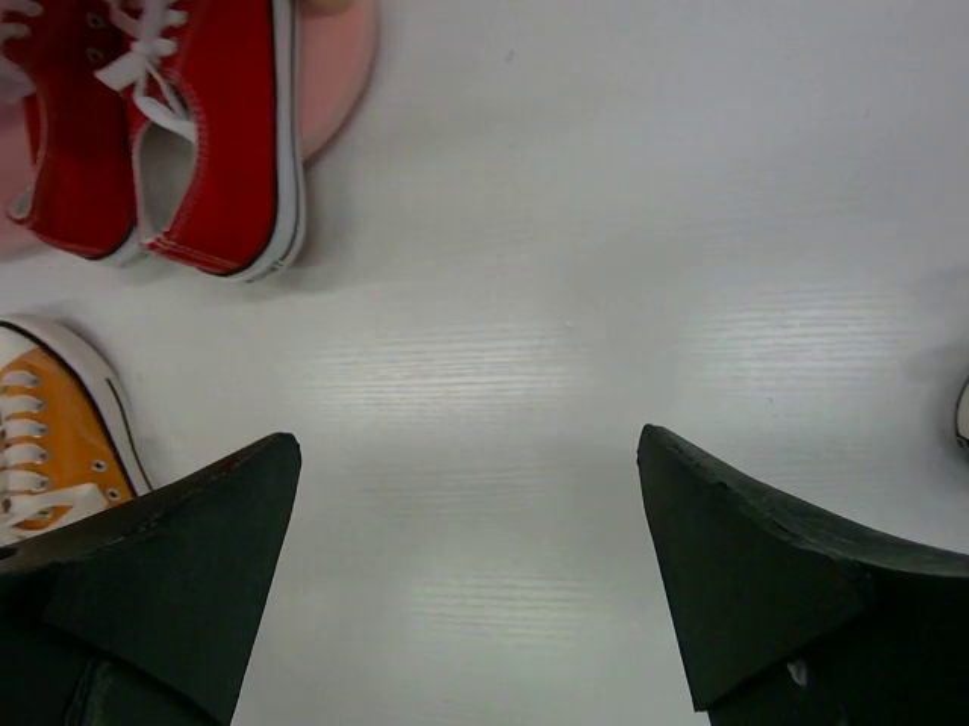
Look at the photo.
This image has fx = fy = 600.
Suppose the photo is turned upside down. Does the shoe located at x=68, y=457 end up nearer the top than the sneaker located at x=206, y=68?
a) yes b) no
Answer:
a)
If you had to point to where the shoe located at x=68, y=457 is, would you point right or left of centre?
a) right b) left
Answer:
b)
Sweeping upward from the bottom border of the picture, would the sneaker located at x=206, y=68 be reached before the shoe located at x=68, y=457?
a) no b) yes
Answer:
a)
